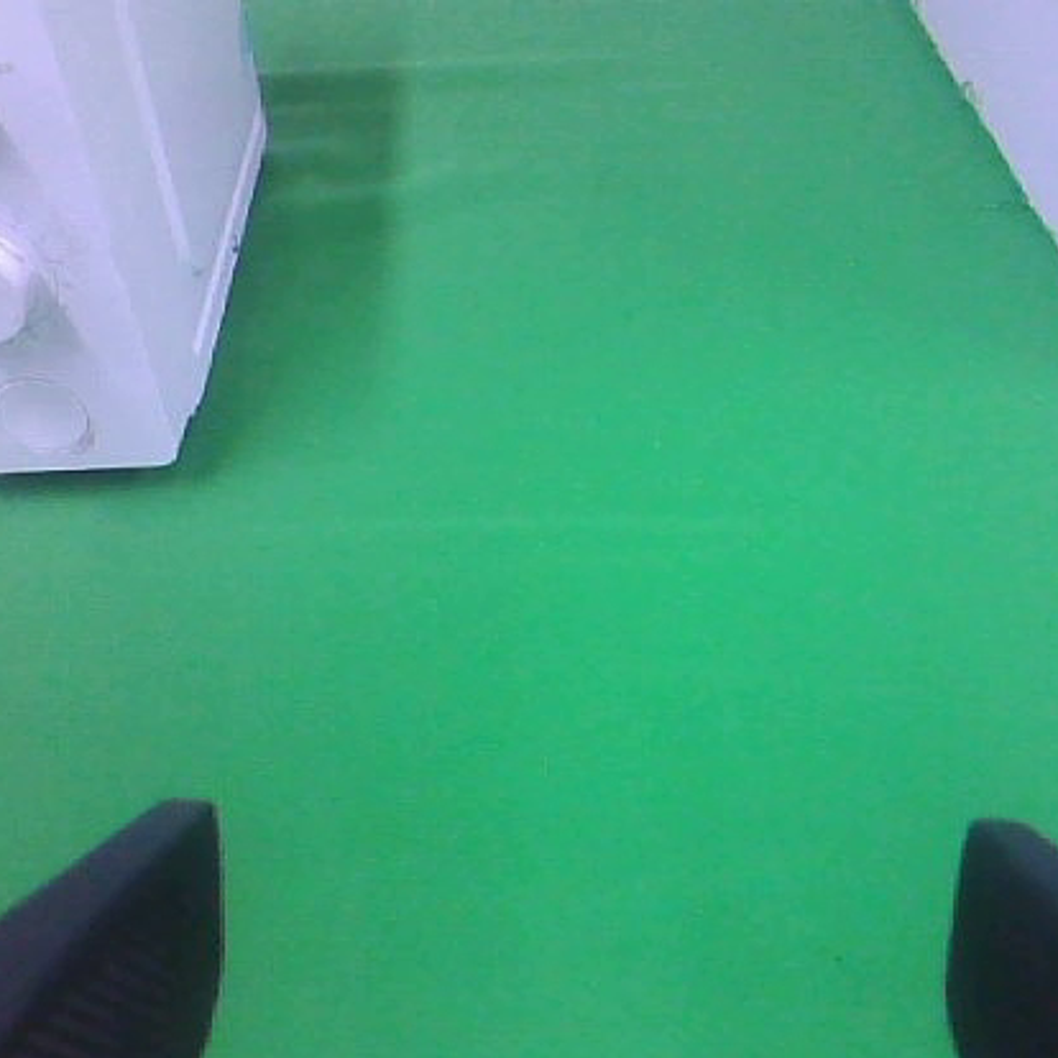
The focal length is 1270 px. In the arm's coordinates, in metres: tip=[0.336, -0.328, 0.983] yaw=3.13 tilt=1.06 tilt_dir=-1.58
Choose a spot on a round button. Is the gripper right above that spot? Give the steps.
Round button: at (42, 415)
Spot straight below the gripper: below the picture
Gap right in the picture ≈ -0.210 m
Gap up in the picture ≈ 0.312 m
Picture right, in the arm's axes = (cos(yaw), sin(yaw)) = (cos(3.13), sin(3.13)) = (-1.000, 0.012)
Picture up, in the arm's axes = (-sin(yaw), cos(yaw)) = (-0.012, -1.000)
Move = gap right × picture right + gap up × picture up = -0.210 × (-1.000, 0.012) + 0.312 × (-0.012, -1.000) = (0.206, -0.315) m
New position = tip + move = (0.336, -0.328) + (0.206, -0.315) = (0.542, -0.643) m
Distance to move = √(0.206² + (-0.315)²) = 0.376 m
Lined up (within 0.02 m)? 0.376 ≥ 0.02, so no
